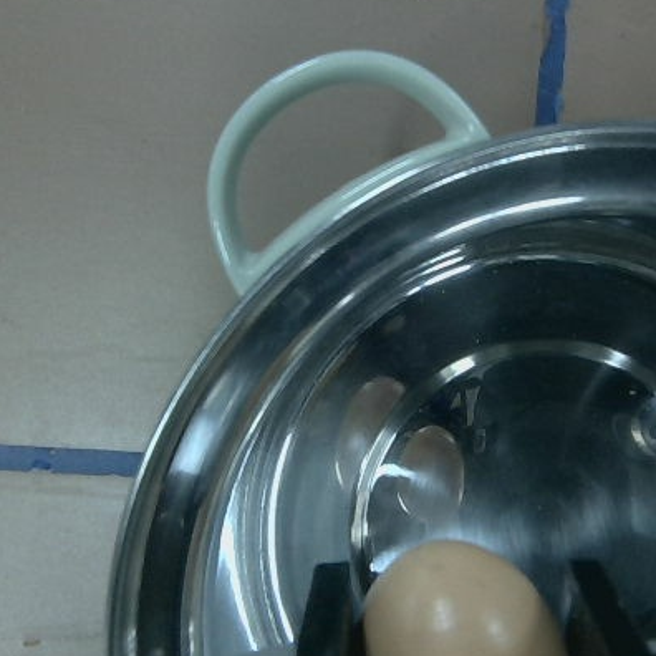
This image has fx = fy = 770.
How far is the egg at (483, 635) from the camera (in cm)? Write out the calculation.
Physical span ≈ 3.9 cm
Edges: (363, 635), (562, 635)
Span in the image = 562 - 363 = 199 px
Distance from the camera = focal length * physical span / span in the image = 770 * 3.9 / 199 = 15.1 cm
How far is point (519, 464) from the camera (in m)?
0.256
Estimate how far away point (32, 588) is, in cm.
28.8
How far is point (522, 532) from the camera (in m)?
0.251
